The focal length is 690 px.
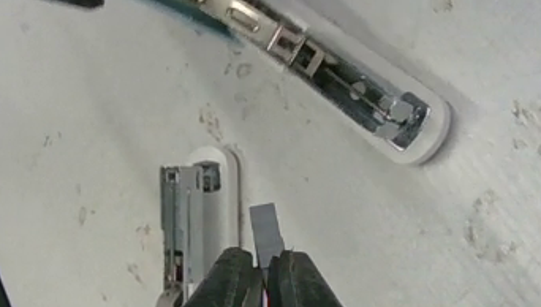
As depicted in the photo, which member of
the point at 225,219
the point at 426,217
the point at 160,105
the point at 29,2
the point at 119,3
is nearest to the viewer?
the point at 426,217

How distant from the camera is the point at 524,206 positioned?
237 millimetres

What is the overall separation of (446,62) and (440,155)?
0.035 meters

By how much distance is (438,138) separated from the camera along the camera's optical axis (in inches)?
10.12

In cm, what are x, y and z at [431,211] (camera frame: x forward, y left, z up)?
(26.1, -6.1, -2.2)

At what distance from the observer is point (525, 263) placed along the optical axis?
0.235 metres

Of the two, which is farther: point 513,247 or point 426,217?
point 426,217

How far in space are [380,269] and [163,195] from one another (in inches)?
4.18

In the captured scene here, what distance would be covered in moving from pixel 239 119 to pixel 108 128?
0.107 m

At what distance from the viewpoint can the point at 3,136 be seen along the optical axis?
0.485m

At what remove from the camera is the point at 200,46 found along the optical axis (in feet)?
1.150

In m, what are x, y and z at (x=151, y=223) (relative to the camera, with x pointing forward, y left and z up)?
(0.372, 0.065, -0.038)

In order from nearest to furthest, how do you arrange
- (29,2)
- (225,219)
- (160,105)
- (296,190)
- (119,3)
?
(296,190) < (225,219) < (160,105) < (119,3) < (29,2)

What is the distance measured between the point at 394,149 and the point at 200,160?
10.6 centimetres

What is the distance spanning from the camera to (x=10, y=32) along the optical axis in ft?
1.587

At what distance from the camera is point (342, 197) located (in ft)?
0.946

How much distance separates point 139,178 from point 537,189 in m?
0.219

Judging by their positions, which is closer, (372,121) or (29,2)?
(372,121)

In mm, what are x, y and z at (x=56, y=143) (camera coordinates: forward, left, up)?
(438, 136, 6)

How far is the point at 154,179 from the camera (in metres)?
0.372

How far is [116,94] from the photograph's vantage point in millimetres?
398

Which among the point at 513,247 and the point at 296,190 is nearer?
the point at 513,247

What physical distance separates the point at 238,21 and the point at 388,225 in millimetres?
99
